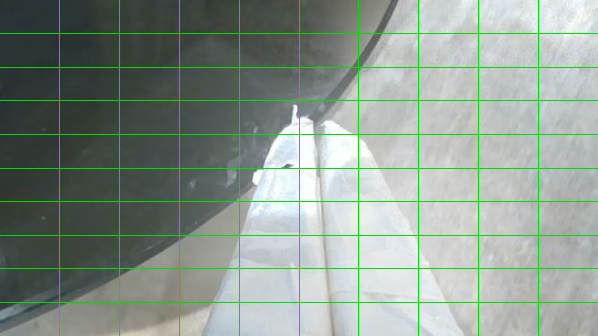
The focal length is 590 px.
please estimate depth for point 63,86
0.345 metres.
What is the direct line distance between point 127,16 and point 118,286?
0.447 metres.
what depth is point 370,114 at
0.939 metres.
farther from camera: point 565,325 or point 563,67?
Point 563,67.
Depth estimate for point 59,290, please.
0.284 metres.
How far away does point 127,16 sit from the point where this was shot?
0.381 metres.
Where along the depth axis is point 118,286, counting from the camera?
0.731 metres.
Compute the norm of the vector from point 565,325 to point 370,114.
0.411 metres.
